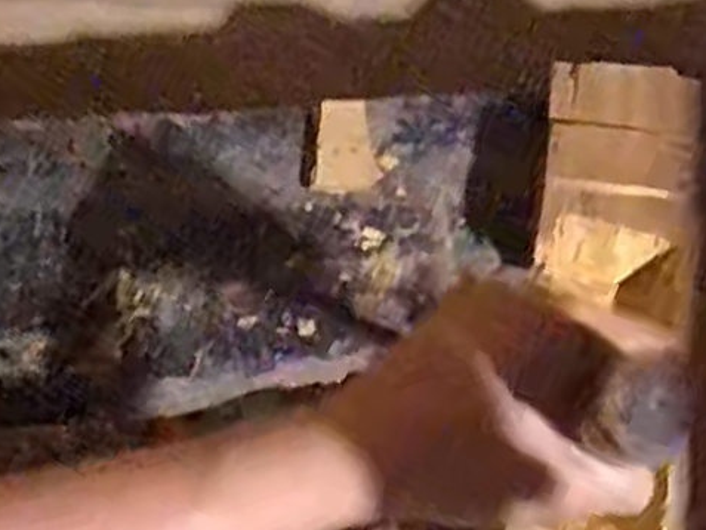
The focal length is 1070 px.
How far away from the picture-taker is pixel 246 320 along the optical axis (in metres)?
0.599

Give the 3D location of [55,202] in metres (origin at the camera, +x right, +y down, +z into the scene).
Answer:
(-0.173, -0.037, 0.616)

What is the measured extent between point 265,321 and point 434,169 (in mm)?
133

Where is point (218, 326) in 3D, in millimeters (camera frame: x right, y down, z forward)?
(-76, 35, 600)

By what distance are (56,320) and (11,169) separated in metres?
0.095

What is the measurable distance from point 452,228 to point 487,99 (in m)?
0.079

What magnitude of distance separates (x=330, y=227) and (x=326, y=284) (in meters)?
0.035

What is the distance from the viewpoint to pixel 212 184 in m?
0.621

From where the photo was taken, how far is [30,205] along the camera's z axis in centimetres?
61.4

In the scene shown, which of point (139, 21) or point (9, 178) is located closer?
point (9, 178)

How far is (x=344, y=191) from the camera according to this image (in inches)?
24.32

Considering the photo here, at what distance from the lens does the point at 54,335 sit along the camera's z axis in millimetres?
605

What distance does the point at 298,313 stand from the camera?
597 mm

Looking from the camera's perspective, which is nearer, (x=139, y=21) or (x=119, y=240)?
(x=119, y=240)

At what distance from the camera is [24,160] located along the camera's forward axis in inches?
24.56

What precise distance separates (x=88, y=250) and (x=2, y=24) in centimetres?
46.7

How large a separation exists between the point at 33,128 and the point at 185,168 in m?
0.095

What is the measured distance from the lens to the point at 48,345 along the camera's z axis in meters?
0.605

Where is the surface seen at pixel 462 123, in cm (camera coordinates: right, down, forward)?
(6.4, -8.3, 62.7)

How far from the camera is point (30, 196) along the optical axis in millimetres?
616
